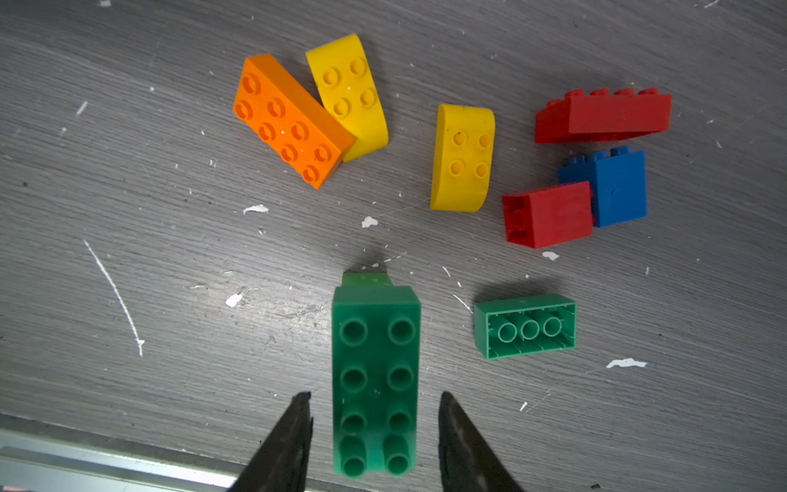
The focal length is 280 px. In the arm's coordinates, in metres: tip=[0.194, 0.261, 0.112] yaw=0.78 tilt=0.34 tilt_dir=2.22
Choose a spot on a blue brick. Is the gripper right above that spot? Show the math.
Blue brick: pixel (613, 190)
Going straight down, the gripper lands at: (381, 405)
Offset right in the image ≈ 0.142 m
Offset up in the image ≈ 0.076 m
Image right, in the arm's axes = (cos(yaw), sin(yaw)) = (cos(0.78), sin(0.78)) = (0.711, 0.703)
Image up, in the arm's axes = (-sin(yaw), cos(yaw)) = (-0.703, 0.711)
Move = offset right · image right + offset up · image up = 0.142 · (0.711, 0.703) + 0.076 · (-0.703, 0.711) = (0.048, 0.154) m
New position = tip + move = (0.194, 0.261) + (0.048, 0.154) = (0.242, 0.415) m
Distance to move = √(0.048² + 0.154²) = 0.161 m
Lined up (within 0.02 m)? 0.161 ≥ 0.02, so no
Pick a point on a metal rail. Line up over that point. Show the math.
Metal rail: pixel (85, 464)
Going straight down, the gripper lands at: (381, 405)
Offset right in the image ≈ -0.207 m
Offset up in the image ≈ -0.109 m
Image right, in the arm's axes = (cos(yaw), sin(yaw)) = (cos(0.78), sin(0.78)) = (0.711, 0.703)
Image up, in the arm's axes = (-sin(yaw), cos(yaw)) = (-0.703, 0.711)
Move = offset right · image right + offset up · image up = -0.207 · (0.711, 0.703) + (-0.109) · (-0.703, 0.711) = (-0.071, -0.223) m
New position = tip + move = (0.194, 0.261) + (-0.071, -0.223) = (0.123, 0.038) m
Distance to move = √((-0.071)² + (-0.223)²) = 0.234 m
Lined up to begin with (within 0.02 m)? 0.234 ≥ 0.02, so no
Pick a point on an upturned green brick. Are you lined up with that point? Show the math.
Upturned green brick: pixel (526, 326)
Going straight down, the gripper lands at: (381, 405)
Offset right in the image ≈ 0.106 m
Offset up in the image ≈ -0.011 m, ignoring height (the point only appears above the landing spot because of the viewpoint)
Image right, in the arm's axes = (cos(yaw), sin(yaw)) = (cos(0.78), sin(0.78)) = (0.711, 0.703)
Image up, in the arm's axes = (-sin(yaw), cos(yaw)) = (-0.703, 0.711)
Move = offset right · image right + offset up · image up = 0.106 · (0.711, 0.703) + (-0.011) · (-0.703, 0.711) = (0.083, 0.067) m
New position = tip + move = (0.194, 0.261) + (0.083, 0.067) = (0.277, 0.328) m
Distance to move = √(0.083² + 0.067²) = 0.107 m
Lined up (within 0.02 m)? 0.107 ≥ 0.02, so no
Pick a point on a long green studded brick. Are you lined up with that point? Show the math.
Long green studded brick: pixel (375, 340)
Going straight down, the gripper lands at: (381, 405)
Offset right in the image ≈ -0.002 m
Offset up in the image ≈ 0.025 m
Image right, in the arm's axes = (cos(yaw), sin(yaw)) = (cos(0.78), sin(0.78)) = (0.711, 0.703)
Image up, in the arm's axes = (-sin(yaw), cos(yaw)) = (-0.703, 0.711)
Move = offset right · image right + offset up · image up = -0.002 · (0.711, 0.703) + 0.025 · (-0.703, 0.711) = (-0.019, 0.016) m
New position = tip + move = (0.194, 0.261) + (-0.019, 0.016) = (0.175, 0.277) m
Distance to move = √((-0.019)² + 0.016²) = 0.025 m
Lined up (within 0.02 m)? 0.025 ≥ 0.02, so no
